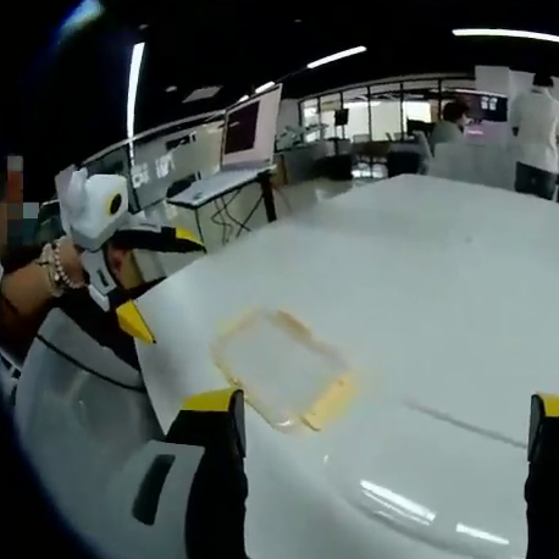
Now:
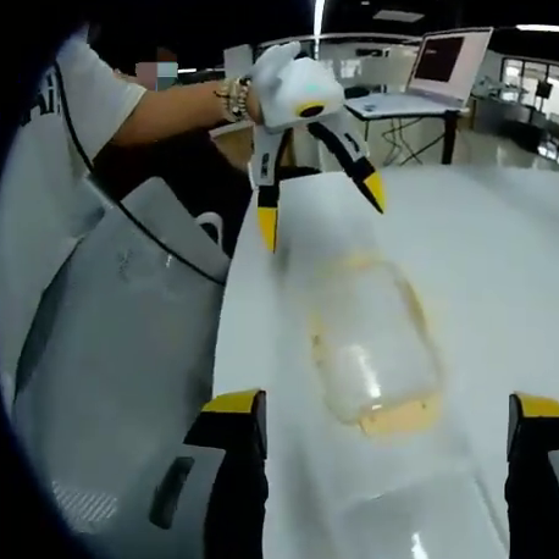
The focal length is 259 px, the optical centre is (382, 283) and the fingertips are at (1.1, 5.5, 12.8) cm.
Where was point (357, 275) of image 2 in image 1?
[238, 334]
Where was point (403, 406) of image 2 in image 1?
[329, 391]
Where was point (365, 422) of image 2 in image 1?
[309, 418]
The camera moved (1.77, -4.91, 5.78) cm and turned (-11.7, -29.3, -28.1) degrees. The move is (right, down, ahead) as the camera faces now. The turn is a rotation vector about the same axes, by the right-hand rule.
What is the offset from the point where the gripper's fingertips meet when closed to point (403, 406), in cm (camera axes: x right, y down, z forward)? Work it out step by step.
In image 1: (329, 391)
Lens distortion: small
With the camera's turn undone = (329, 391) rotated by (11.7, 29.3, 28.1) degrees = (429, 330)
Disparity in y = 330 - 406 = -76 px
Pixels from centre = 330 - 283 = 47 px
Depth = (focal length * move down - pixels from centre * move ahead) / disparity = (259 * (-4.91) - 47 * 5.78) / (-76) = (-1271.69 - 271.66) / (-76) = -1543.35 / (-76) = 20.3 cm
Right of the camera: about 1.8 cm
Down from the camera: about 10.6 cm
Offset = (right, down, depth) - fingertips = (1.8, 10.6, 20.3) - (1.1, 5.5, 12.8) = (0.7, 5.1, 7.5) cm
Between the fingers? no
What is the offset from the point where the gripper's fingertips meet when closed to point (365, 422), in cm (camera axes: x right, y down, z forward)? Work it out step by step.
In image 1: (309, 418)
Lens distortion: noticeable, but triangulation still works here
With the camera's turn undone = (309, 418) rotated by (11.7, 29.3, 28.1) degrees = (403, 339)
Disparity in y = 339 - 422 = -83 px
Pixels from centre = 339 - 283 = 56 px
Depth = (focal length * move down - pixels from centre * move ahead) / disparity = (259 * (-4.91) - 56 * 5.78) / (-83) = (-1271.69 - 323.68) / (-83) = -1595.37 / (-83) = 19.2 cm
Right of the camera: about -1.4 cm
Down from the camera: about 11.6 cm
Offset = (right, down, depth) - fingertips = (-1.4, 11.6, 19.2) - (1.1, 5.5, 12.8) = (-2.5, 6.1, 6.4) cm
Between the fingers? no
